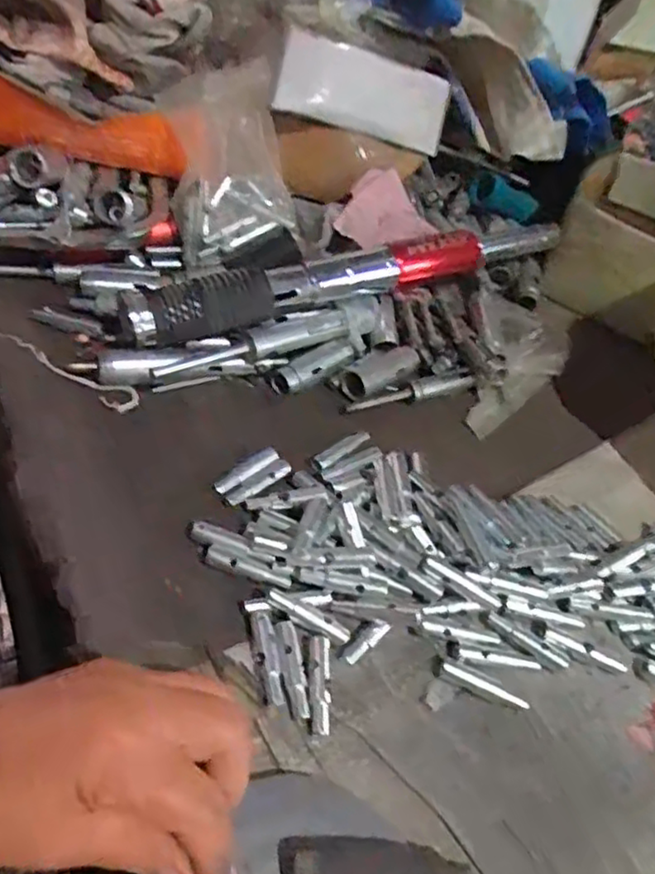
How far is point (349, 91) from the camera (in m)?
0.535
